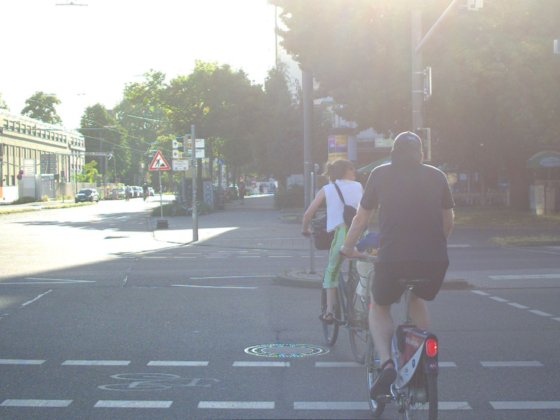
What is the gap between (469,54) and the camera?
36.2 m

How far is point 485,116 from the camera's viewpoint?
129ft

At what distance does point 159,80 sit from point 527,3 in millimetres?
37126

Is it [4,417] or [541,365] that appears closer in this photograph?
[4,417]

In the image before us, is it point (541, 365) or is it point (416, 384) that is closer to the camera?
point (416, 384)

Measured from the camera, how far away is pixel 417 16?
3620cm

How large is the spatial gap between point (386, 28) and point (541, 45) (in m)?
5.42

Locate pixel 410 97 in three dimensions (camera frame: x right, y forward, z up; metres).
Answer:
(4.02, 36.94, 3.44)

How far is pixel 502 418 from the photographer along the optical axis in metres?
7.92

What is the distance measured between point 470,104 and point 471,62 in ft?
4.18

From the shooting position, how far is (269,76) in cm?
7636

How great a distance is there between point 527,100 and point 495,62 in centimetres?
149

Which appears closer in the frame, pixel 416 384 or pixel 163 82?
pixel 416 384

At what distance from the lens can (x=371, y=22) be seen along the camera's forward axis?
38.2 metres

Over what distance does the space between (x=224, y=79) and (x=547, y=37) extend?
34269 mm

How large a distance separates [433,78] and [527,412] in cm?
2939

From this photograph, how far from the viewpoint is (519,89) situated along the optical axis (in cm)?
3537

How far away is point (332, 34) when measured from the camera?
4037cm

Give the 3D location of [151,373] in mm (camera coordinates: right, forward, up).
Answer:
(-1047, 9774, -1320)

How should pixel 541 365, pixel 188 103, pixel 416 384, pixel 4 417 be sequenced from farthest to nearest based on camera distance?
pixel 188 103
pixel 541 365
pixel 4 417
pixel 416 384

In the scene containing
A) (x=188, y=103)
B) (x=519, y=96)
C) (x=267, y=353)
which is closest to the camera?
(x=267, y=353)

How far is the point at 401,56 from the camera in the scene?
40.2 metres

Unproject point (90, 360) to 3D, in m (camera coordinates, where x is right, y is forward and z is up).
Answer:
(-1.63, 10.31, -1.28)
